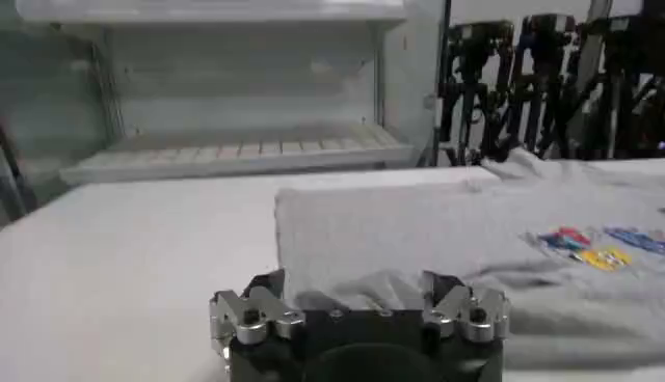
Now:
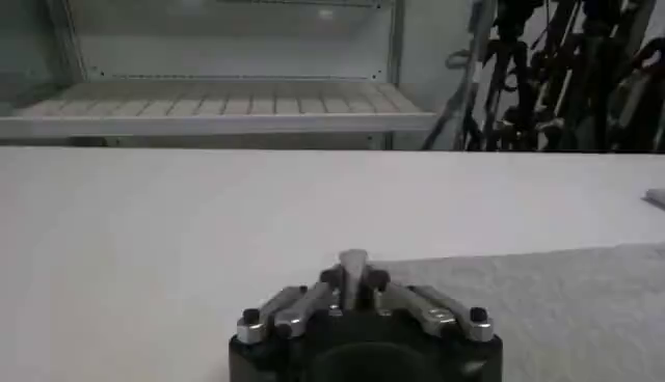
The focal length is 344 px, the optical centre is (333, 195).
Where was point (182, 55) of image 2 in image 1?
[202, 112]
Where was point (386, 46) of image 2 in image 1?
[371, 94]
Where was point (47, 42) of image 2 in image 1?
[96, 109]
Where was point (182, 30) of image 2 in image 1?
[202, 92]
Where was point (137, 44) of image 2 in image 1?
[166, 105]
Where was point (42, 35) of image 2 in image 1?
[93, 104]
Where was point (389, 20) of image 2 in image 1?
[372, 73]
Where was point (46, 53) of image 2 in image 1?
[95, 118]
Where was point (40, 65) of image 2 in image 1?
[91, 128]
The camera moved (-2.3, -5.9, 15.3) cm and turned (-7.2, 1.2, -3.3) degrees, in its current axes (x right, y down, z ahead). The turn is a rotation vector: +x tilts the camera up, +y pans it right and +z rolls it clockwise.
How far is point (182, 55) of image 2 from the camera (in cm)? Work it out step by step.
Match in image 1: (202, 112)
Lens distortion: small
With the camera's turn undone = (202, 112) rotated by (7.2, -1.2, 3.3) degrees = (195, 56)
Shift in x = 195 - 182 = 13 px
Pixels from centre = 195 - 333 = -138 px
Depth = (focal length * move right - pixels from centre * move ahead) / shift = (344 * (-2.3) - (-138) * 15.3) / 13 = (-791.2 - (-2111.4)) / 13 = 1320.2 / 13 = 101.6 cm
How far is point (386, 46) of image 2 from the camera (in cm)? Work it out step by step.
Match in image 1: (371, 94)
Lens distortion: small
With the camera's turn undone = (371, 94) rotated by (7.2, -1.2, 3.3) degrees = (373, 48)
Shift in x = 373 - 386 = -13 px
Pixels from centre = 373 - 333 = 40 px
Depth = (focal length * move right - pixels from centre * move ahead) / shift = (344 * (-2.3) - 40 * 15.3) / (-13) = (-791.2 - 612) / (-13) = -1403.2 / (-13) = 107.9 cm
